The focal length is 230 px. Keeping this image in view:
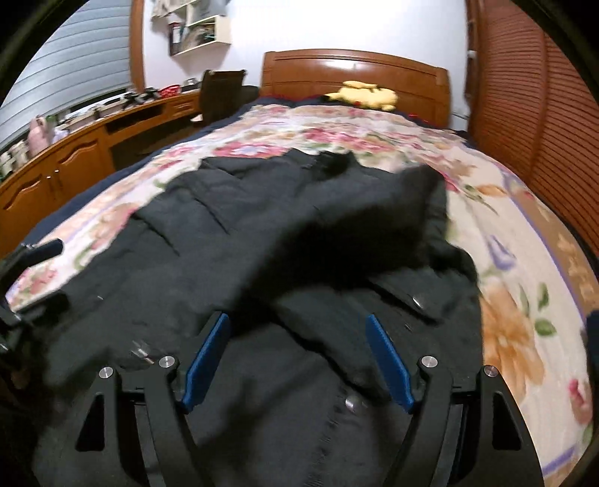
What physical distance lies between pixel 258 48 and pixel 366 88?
3.176ft

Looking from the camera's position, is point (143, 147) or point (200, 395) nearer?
point (200, 395)

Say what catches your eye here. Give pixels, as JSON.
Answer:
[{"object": "wooden desk", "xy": [75, 153]}]

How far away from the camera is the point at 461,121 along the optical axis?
4.334ft

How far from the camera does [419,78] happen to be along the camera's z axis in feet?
4.08

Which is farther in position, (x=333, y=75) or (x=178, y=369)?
(x=333, y=75)

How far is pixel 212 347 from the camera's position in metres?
0.08

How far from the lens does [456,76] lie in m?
1.13

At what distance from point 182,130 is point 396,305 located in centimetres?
175.0

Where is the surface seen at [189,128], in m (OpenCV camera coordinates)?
(-0.787, -0.870, 1.441)

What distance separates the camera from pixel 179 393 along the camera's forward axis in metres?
0.06

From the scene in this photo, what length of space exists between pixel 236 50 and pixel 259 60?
0.824 ft

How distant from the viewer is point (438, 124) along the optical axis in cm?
135.7

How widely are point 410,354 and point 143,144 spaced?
5.210 feet

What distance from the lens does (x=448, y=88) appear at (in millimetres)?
1203

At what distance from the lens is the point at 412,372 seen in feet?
0.21

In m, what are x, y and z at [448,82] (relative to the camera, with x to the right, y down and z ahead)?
(1.145, -1.248, 1.181)

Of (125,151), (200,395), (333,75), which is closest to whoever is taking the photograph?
(200,395)
